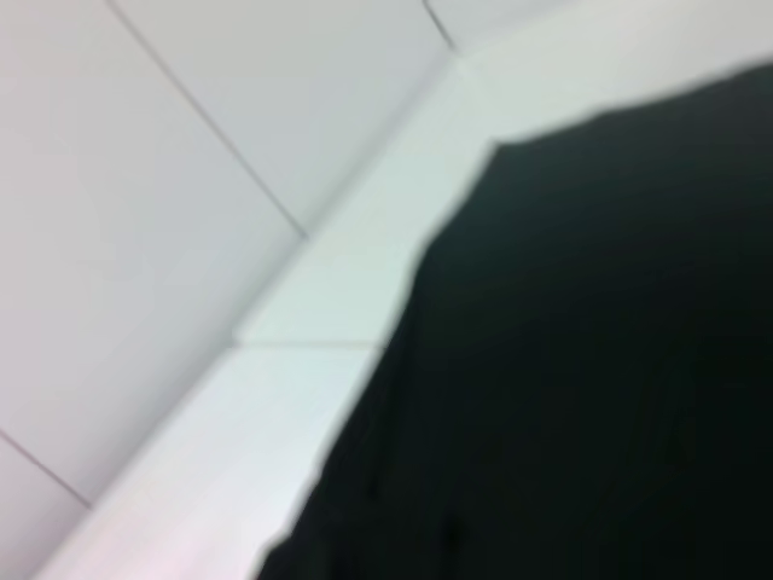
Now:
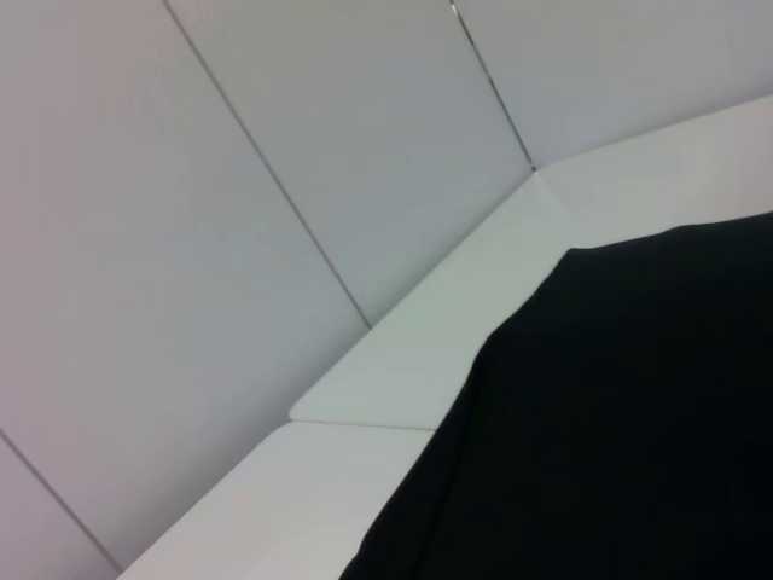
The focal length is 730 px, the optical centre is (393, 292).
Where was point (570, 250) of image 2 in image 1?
[497, 142]
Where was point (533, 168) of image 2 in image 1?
[452, 46]
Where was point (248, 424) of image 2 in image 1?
[193, 351]
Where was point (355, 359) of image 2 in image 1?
[293, 274]
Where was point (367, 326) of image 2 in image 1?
[302, 236]
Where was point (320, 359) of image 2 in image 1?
[258, 277]
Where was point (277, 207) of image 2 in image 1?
[189, 124]
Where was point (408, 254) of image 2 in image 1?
[335, 158]
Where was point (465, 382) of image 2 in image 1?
[402, 290]
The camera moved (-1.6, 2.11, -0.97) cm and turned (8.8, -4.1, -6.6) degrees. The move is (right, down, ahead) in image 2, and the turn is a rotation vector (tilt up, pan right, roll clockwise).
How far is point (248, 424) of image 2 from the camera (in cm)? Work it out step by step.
In image 1: (193, 351)
Lens distortion: small
With the camera's turn undone = (193, 351) rotated by (-8.8, 4.1, 6.6) degrees = (232, 443)
Shift in y = 443 − 424 = 19 px
Pixels from centre = 443 − 292 = 151 px
Depth = (focal length × move down − pixels from centre × move ahead) / shift = (730 × 2.11 − 151 × (-0.97)) / 19 = (1540.3 − (-146.47)) / 19 = 1686.77 / 19 = 88.8 cm
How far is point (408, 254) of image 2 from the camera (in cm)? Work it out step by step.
In image 1: (335, 158)
Lens distortion: small
With the camera's turn undone = (335, 158) rotated by (-8.8, 4.1, 6.6) degrees = (397, 269)
Shift in y = 269 − 254 = 15 px
Pixels from centre = 269 − 292 = -23 px
Depth = (focal length × move down − pixels from centre × move ahead) / shift = (730 × 2.11 − (-23) × (-0.97)) / 15 = (1540.3 − 22.31) / 15 = 1517.99 / 15 = 101.2 cm
